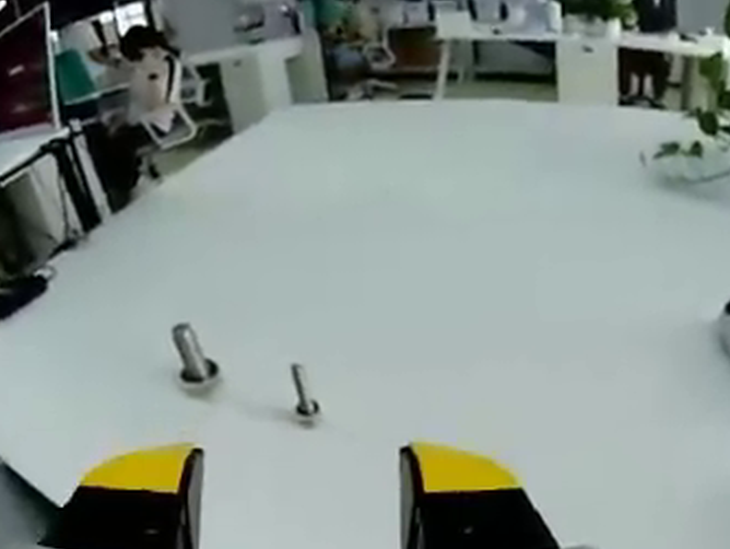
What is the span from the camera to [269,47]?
344.1cm

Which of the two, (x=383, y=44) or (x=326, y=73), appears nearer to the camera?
(x=326, y=73)

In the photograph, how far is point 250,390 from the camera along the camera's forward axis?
38.6 cm

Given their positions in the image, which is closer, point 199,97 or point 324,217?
point 324,217

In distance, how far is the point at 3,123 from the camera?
2.404 feet

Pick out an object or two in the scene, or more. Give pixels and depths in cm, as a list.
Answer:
- bolt [304,394]: 34.1 cm
- stud [195,357]: 36.7 cm

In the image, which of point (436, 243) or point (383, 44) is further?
point (383, 44)

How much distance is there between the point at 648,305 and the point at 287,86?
378.2 centimetres

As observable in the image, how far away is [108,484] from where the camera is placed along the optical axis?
0.260 ft

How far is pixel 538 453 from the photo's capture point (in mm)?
305

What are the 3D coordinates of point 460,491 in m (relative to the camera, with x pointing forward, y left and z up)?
(0.083, -0.020, -0.042)

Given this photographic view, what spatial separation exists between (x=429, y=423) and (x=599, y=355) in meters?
0.17

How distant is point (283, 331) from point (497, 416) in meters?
0.22

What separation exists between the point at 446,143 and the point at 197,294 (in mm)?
577

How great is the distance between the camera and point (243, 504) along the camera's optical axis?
0.29 m

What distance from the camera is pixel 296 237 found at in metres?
0.61

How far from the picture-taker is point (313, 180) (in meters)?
0.78

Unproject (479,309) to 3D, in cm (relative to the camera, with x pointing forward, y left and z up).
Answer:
(44.9, -11.4, -3.5)
